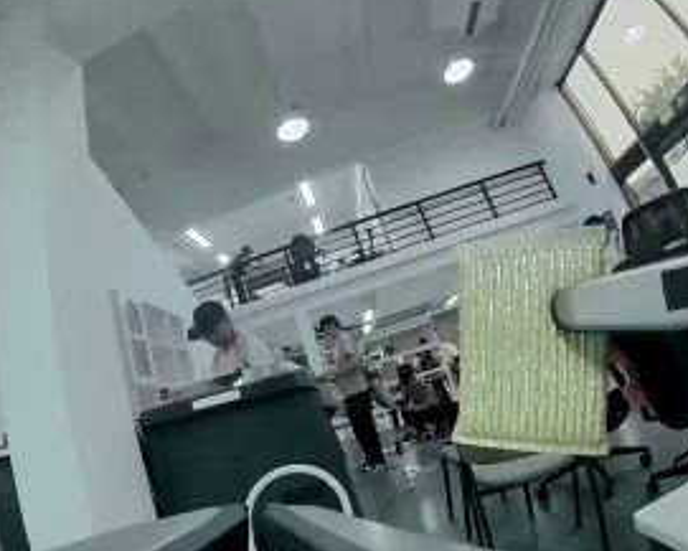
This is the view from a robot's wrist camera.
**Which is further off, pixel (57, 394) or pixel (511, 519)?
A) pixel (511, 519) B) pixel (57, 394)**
A

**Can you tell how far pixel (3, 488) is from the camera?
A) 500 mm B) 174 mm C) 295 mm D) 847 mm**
D

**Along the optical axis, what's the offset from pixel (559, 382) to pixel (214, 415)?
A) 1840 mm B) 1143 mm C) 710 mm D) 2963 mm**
C

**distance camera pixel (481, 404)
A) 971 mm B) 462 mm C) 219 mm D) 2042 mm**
C

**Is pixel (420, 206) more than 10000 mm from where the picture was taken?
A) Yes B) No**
B

